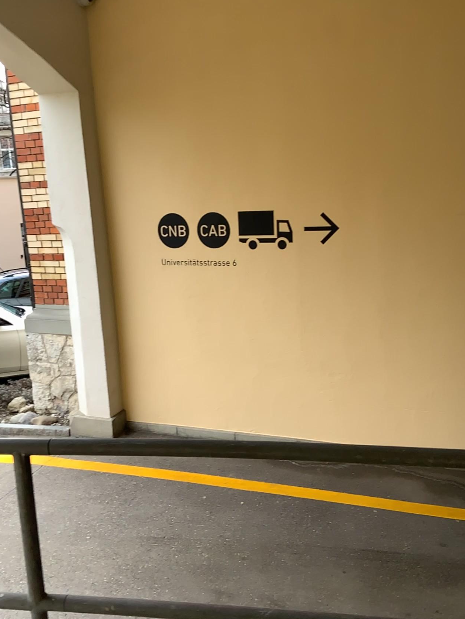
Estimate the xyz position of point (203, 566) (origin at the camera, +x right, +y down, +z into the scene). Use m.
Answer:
(-0.19, 1.68, 3.85)

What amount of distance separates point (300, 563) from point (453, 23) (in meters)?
3.96

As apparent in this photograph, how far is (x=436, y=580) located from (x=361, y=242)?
8.45 feet

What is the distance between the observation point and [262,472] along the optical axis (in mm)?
4855

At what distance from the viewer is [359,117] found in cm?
469

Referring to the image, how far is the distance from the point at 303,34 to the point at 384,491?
3690 millimetres

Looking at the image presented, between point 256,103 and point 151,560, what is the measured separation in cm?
366

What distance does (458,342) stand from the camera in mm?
4801

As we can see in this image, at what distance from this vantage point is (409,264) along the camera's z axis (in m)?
4.81

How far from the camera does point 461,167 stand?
178 inches

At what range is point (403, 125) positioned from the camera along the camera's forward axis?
4.59 m

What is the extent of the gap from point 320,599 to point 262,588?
0.36 m

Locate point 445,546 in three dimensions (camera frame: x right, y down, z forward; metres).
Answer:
(1.43, 1.60, 3.98)

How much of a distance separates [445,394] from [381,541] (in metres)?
1.45

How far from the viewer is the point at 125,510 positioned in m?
4.58

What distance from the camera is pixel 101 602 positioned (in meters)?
1.54

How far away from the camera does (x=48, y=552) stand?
4022 mm

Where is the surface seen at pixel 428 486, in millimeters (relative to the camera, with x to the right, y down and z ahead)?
(1555, 1402, 4690)
